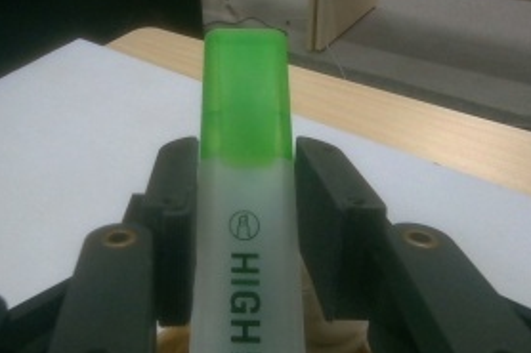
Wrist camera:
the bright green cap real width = 19 millimetres.
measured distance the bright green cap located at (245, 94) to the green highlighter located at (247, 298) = 43 millimetres.
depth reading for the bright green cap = 92 millimetres.
